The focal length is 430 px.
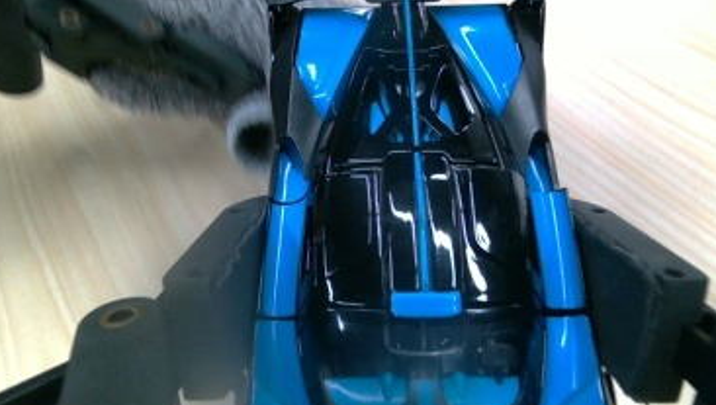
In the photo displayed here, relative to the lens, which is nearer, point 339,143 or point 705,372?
point 705,372

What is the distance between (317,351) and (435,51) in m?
0.064

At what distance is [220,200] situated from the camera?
0.693 ft

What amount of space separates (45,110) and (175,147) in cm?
10.4

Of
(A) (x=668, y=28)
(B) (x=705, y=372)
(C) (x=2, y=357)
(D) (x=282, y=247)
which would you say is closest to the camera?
(B) (x=705, y=372)

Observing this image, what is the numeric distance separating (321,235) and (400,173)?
0.064ft

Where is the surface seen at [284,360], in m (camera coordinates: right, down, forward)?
(-0.012, 0.027, 0.072)

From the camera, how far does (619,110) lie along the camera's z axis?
199 mm

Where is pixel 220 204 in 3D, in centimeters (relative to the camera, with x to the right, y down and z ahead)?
(-6.7, 0.1, 21.0)

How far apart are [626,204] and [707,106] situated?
7.0 centimetres

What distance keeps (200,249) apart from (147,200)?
167 mm

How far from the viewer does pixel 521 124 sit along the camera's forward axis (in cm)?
8.2

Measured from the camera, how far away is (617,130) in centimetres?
19.4

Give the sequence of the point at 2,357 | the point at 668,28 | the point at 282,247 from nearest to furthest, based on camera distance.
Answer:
1. the point at 282,247
2. the point at 2,357
3. the point at 668,28

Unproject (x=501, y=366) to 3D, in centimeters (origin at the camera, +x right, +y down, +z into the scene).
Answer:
(2.6, 2.9, 7.5)

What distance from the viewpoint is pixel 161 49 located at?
0.512 feet

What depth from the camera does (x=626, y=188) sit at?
0.178 m

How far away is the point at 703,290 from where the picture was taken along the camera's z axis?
60 millimetres

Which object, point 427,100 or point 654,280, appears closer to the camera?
point 654,280

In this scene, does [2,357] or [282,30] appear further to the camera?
[2,357]

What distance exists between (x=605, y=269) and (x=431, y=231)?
3.1cm

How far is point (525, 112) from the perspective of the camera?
82 mm

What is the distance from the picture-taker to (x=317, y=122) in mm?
86
